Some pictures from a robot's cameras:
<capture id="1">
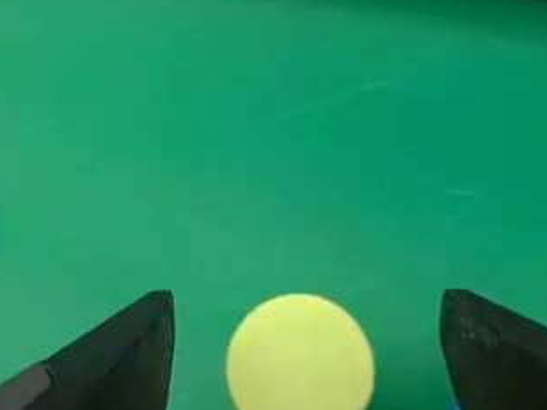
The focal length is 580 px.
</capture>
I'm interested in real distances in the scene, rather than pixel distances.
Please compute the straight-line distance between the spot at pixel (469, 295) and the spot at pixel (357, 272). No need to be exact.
My estimate is 0.07 m.

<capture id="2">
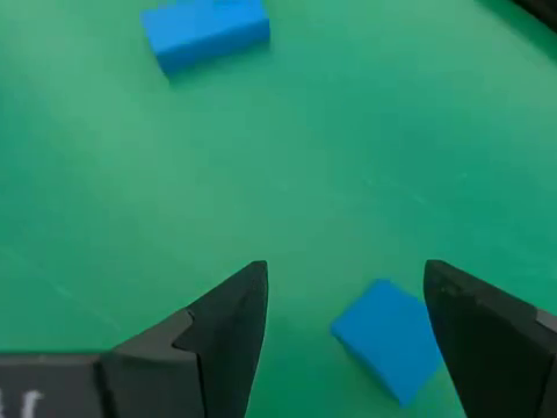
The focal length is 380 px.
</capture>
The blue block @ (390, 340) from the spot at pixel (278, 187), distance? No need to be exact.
Best guess: 0.08 m.

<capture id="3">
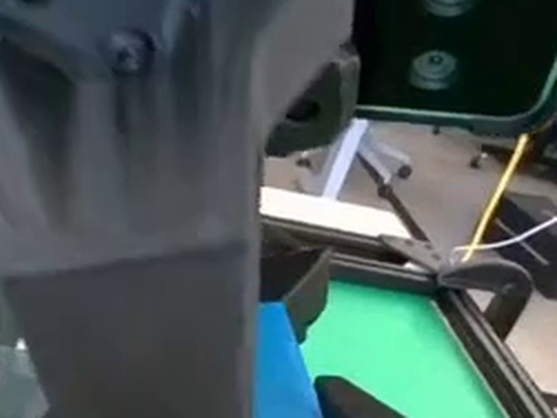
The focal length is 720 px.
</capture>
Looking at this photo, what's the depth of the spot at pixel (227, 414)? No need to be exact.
That's 0.08 m.

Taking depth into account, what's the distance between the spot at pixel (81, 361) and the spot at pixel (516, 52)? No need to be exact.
Looks like 0.11 m.

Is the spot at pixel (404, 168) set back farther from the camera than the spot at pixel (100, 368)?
yes

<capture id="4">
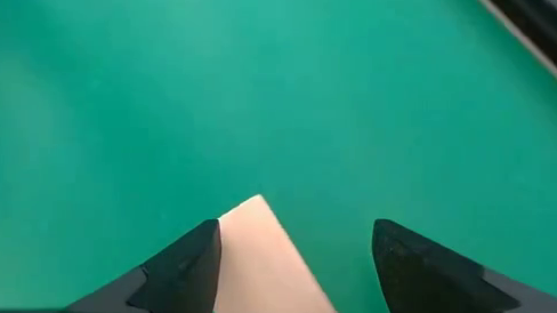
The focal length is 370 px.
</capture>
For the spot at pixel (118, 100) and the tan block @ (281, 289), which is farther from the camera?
The spot at pixel (118, 100), it's more distant.

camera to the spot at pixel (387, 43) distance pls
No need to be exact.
0.17 m.

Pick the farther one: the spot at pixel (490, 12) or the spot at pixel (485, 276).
The spot at pixel (490, 12), I'd say.

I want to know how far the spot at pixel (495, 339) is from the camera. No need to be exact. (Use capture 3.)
0.61 m, roughly.

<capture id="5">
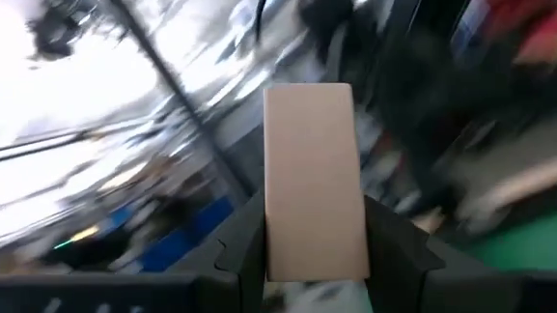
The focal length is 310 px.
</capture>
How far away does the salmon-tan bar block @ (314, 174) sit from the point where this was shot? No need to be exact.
About 0.09 m.

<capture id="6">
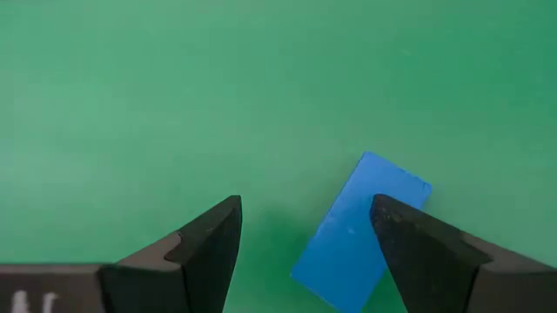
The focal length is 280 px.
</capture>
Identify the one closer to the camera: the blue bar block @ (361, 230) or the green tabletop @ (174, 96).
Closer: the blue bar block

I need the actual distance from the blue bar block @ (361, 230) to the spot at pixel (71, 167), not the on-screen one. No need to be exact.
Roughly 0.16 m in a straight line.

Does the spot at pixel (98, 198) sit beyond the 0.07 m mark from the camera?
yes

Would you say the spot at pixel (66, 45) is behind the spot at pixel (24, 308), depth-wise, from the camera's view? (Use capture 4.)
yes

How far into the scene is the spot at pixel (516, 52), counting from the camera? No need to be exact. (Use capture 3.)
Approximately 0.15 m.

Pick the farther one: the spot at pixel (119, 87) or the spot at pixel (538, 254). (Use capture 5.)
The spot at pixel (119, 87) is further away.

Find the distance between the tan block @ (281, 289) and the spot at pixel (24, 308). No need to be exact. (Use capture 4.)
Estimated: 0.11 m.

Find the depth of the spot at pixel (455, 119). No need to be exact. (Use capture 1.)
Maybe 0.19 m.

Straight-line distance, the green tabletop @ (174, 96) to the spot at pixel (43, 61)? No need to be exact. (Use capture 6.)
Somewhere around 0.10 m.

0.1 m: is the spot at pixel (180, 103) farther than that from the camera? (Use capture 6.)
yes

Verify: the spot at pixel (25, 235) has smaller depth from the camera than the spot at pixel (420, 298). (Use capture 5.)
no

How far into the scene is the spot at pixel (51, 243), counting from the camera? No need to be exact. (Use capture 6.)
Around 0.15 m.

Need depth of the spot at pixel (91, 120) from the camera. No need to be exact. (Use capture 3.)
Estimated at 0.06 m.

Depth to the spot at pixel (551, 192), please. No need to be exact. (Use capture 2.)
About 0.17 m.

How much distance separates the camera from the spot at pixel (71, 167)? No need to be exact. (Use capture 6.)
About 0.16 m.

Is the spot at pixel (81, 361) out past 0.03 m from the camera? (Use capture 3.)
yes

